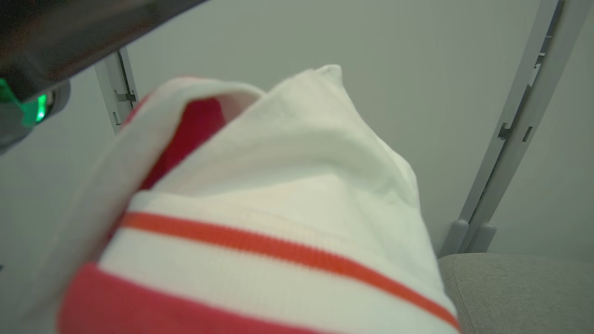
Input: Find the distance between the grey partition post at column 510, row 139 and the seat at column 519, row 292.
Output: approximately 366 mm
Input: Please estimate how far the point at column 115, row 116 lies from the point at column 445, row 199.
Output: approximately 891 mm
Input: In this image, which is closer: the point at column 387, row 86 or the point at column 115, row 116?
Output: the point at column 387, row 86
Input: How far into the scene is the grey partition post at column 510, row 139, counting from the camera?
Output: approximately 496 mm
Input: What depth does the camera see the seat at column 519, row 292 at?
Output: approximately 281 mm
